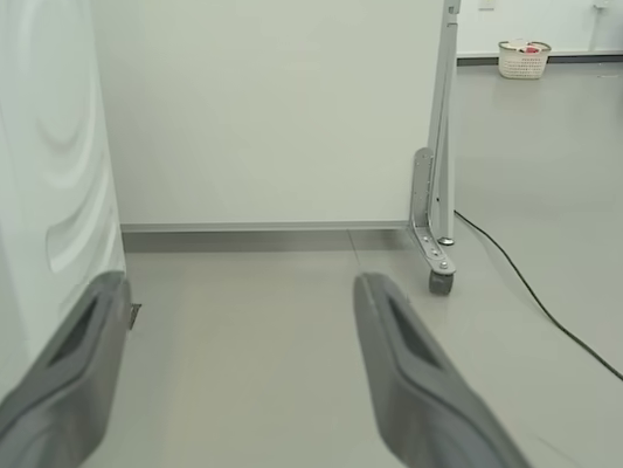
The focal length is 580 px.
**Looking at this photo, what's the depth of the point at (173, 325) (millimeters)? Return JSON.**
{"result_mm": 948}

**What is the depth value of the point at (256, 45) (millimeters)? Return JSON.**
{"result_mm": 995}

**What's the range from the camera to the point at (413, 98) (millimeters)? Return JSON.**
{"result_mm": 1054}

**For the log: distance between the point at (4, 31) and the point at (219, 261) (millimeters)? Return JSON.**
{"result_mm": 714}

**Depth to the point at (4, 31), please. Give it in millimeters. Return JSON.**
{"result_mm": 495}

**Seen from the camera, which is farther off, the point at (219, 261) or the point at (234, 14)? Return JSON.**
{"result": "point at (219, 261)"}

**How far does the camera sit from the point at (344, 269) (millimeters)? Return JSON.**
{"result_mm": 1113}

